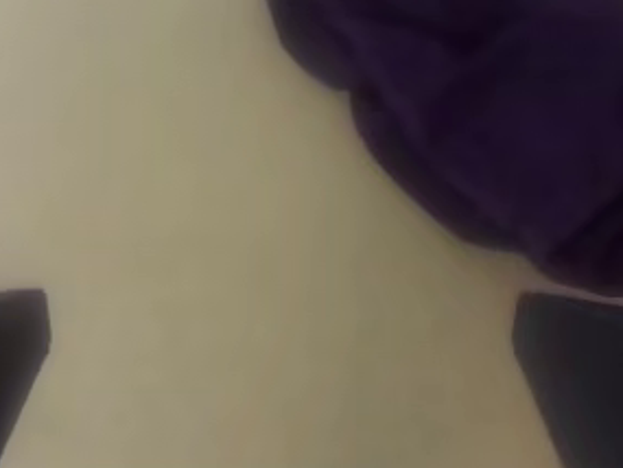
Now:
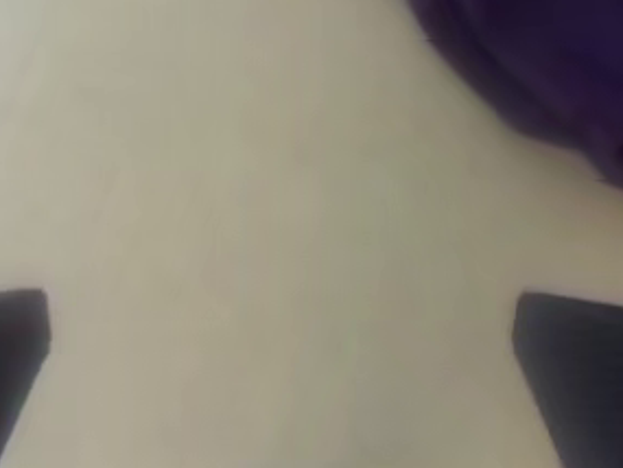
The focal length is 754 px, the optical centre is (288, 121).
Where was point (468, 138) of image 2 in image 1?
[418, 250]
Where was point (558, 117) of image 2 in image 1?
[499, 224]
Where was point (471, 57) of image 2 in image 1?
[415, 175]
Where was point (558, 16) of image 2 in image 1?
[493, 131]
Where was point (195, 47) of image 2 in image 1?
[160, 182]
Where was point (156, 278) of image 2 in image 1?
[137, 398]
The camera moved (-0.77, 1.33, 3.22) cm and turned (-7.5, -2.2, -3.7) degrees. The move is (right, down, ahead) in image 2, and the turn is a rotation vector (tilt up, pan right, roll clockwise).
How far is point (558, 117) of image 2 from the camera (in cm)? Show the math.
In image 1: (499, 224)
Lens distortion: too large to triangulate
Depth ~ 34.1 cm
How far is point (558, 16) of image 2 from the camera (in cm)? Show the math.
In image 1: (493, 131)
Lens distortion: too large to triangulate
Depth ~ 34.0 cm
